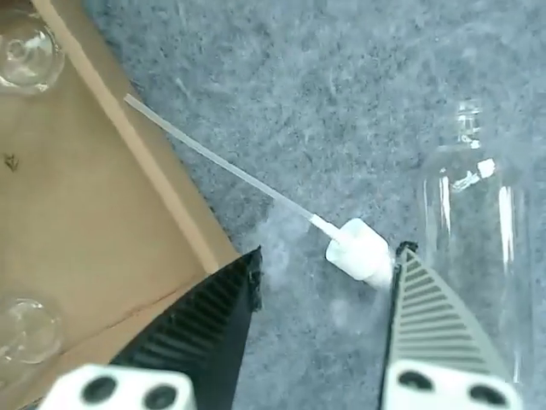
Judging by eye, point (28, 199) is 17.8 cm from the camera.
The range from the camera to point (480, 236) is 17.9 cm.
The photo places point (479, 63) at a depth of 16.4 cm.
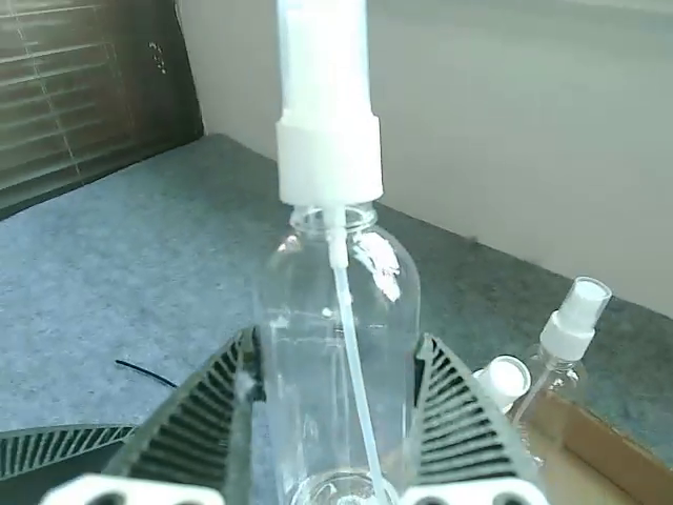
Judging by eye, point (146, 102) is 65.1 cm from the camera.
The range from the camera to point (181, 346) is 40.3 cm.
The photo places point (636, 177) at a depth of 37.9 cm.
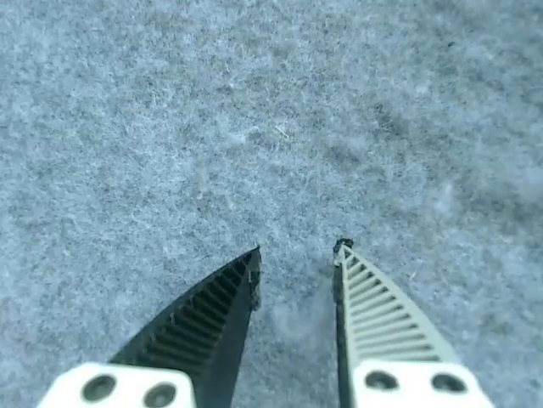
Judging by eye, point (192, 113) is 14.1 cm from the camera.
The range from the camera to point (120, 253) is 14.1 cm.
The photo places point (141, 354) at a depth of 8.2 cm.
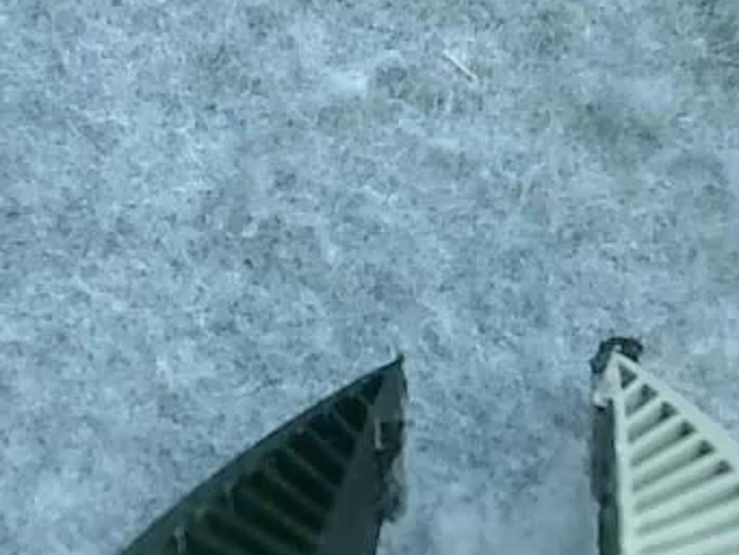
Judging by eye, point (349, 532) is 10.8 cm from the camera.
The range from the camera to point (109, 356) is 14.3 cm.
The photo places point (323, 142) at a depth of 13.8 cm.
